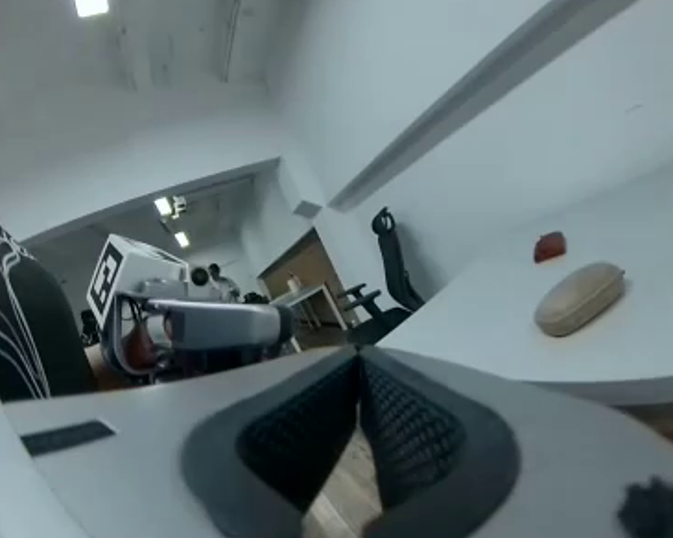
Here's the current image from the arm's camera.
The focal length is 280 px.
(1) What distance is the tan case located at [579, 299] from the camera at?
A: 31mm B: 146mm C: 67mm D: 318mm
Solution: D: 318mm
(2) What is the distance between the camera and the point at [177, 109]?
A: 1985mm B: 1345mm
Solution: A: 1985mm
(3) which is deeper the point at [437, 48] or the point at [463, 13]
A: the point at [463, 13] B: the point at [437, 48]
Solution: B: the point at [437, 48]
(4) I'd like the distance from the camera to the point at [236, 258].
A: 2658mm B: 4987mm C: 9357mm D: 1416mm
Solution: B: 4987mm
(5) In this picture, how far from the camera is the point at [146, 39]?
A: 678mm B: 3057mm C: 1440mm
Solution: C: 1440mm
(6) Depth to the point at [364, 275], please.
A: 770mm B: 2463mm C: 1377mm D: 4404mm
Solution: B: 2463mm
